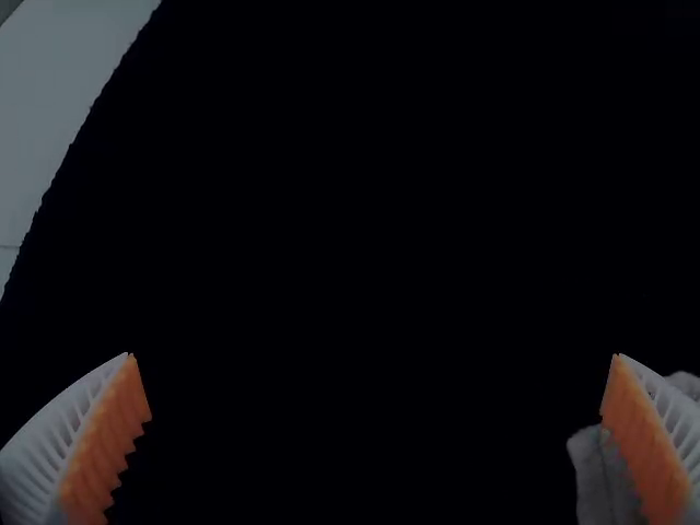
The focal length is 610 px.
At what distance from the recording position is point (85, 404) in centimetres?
9.4

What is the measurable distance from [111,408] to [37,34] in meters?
0.475

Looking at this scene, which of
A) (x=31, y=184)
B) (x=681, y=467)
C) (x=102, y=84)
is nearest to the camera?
(x=681, y=467)

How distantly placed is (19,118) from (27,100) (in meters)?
0.022

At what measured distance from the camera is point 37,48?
395 mm

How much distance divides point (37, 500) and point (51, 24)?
19.79 inches

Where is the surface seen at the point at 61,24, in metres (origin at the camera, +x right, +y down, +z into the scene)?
(-0.286, -0.223, 0.419)

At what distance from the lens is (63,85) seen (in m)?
0.360

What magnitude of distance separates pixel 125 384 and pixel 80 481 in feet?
0.079

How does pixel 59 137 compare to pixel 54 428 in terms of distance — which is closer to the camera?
pixel 54 428

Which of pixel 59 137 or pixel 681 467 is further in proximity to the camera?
pixel 59 137

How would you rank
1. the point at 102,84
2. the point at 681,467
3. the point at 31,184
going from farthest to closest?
the point at 102,84
the point at 31,184
the point at 681,467

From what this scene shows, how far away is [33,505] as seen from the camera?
0.230 feet

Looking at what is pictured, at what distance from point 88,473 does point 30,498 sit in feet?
0.047

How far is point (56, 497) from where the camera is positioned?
2.91 inches

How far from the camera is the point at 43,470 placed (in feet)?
0.250

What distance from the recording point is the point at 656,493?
0.088m

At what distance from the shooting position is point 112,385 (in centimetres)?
9.8

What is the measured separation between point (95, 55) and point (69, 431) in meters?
0.392

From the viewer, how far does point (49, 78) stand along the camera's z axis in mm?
367

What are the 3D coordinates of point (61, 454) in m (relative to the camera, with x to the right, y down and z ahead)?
(-0.052, 0.030, 0.081)

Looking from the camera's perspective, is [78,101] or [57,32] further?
[57,32]

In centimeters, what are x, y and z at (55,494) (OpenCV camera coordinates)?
(-5.1, 3.4, 7.4)
